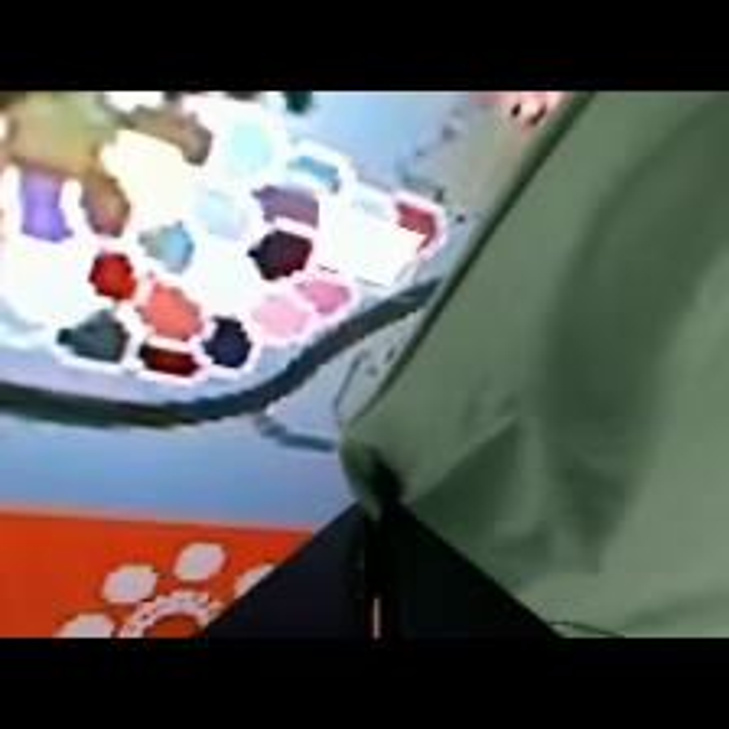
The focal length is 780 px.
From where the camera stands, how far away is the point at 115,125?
5.84 inches

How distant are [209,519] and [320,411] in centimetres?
4.2

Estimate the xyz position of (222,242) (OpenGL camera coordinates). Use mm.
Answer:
(-25, 30, -170)

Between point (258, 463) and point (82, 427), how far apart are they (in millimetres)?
47

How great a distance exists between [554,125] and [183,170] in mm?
88

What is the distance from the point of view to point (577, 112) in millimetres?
184

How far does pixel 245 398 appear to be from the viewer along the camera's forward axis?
194mm

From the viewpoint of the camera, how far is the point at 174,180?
0.158m

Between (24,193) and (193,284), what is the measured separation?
0.039 metres

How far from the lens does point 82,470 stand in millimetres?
187

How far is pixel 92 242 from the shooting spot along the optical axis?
0.159 m

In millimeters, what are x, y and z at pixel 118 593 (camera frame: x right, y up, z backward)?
(-60, -59, -212)

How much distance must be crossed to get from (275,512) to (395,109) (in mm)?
113

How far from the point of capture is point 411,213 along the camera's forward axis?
0.184m

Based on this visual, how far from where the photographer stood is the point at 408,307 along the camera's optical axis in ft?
0.650

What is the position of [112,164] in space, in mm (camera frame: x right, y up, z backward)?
(-44, 42, -152)

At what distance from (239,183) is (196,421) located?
0.060m

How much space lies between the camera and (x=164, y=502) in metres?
0.202
